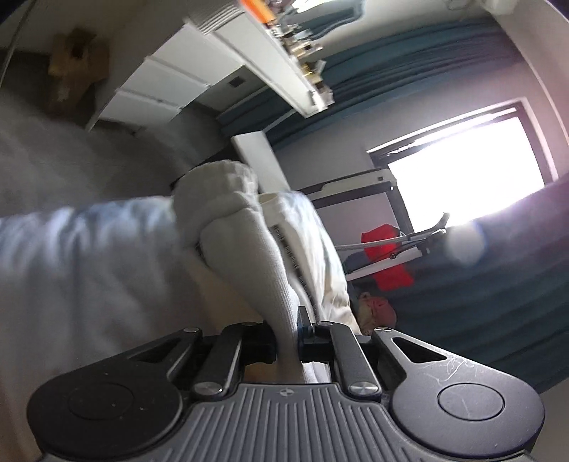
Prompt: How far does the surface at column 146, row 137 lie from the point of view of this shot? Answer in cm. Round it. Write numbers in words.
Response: One hundred nine centimetres

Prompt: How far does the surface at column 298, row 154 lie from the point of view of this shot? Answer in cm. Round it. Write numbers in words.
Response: One hundred seventy-nine centimetres

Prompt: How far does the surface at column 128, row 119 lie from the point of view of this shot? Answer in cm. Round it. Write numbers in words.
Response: Eighty-five centimetres

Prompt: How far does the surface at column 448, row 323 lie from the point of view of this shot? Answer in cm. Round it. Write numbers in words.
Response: One hundred fifty-three centimetres

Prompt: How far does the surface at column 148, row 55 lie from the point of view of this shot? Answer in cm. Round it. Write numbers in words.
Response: Fifty-eight centimetres

